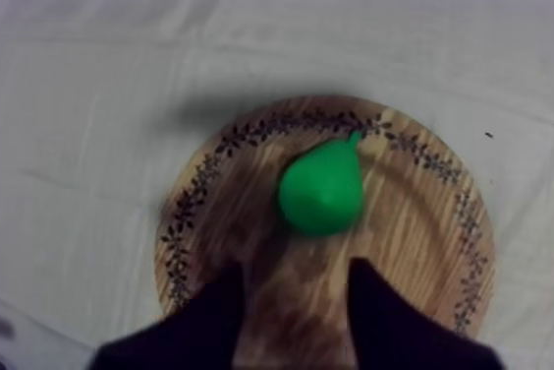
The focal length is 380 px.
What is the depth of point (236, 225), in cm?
32.9
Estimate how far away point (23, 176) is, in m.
0.34
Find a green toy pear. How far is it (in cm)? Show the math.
Pixel: (320, 187)
Endpoints: (317, 146), (322, 235)
Span in pixels = √((322 - 317)² + (235 - 146)²) = 89 px
Physical span ≈ 6.9 cm
Depth = focal length × physical span / span in pixels = 380 × 6.9 / 89 = 29.5 cm
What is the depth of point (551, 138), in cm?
32.9
